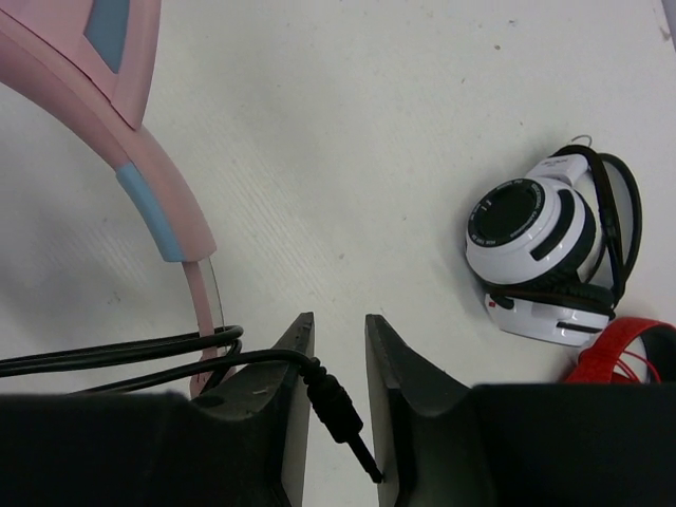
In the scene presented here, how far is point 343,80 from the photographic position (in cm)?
31.9

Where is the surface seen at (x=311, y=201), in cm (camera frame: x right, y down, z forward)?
(-2.5, -4.3, 32.4)

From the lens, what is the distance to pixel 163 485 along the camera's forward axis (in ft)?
0.115

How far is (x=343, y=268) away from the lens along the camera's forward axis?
1.122 ft

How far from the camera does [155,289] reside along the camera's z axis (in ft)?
0.967

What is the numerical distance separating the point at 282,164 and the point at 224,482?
0.919ft

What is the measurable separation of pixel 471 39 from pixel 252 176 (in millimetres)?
222

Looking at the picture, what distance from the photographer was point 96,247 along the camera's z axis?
278 mm

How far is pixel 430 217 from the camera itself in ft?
1.191

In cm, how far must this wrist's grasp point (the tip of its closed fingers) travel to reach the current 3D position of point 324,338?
20.2

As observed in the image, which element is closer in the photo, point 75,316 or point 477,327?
point 75,316

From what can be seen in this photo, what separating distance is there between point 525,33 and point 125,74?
1.284ft

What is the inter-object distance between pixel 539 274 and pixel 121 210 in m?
0.298

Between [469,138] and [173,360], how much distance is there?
0.993ft

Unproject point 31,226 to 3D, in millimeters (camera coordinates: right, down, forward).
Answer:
(-200, -19, 263)

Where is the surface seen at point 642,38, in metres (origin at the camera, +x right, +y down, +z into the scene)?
(0.305, -0.222, 0.419)

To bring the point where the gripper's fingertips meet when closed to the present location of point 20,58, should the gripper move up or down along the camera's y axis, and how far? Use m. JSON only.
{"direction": "up", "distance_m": 0.060}

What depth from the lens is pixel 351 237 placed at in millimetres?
340

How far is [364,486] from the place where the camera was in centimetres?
38.1

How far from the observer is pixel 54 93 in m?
0.078

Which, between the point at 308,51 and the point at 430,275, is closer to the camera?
the point at 308,51

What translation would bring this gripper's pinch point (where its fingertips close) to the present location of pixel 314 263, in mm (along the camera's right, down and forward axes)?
(-21, -18, 184)

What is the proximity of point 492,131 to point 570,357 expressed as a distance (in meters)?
0.261

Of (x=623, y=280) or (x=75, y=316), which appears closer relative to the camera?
(x=75, y=316)

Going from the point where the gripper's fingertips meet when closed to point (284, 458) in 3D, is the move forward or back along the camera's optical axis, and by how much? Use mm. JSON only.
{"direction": "back", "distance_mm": 70}
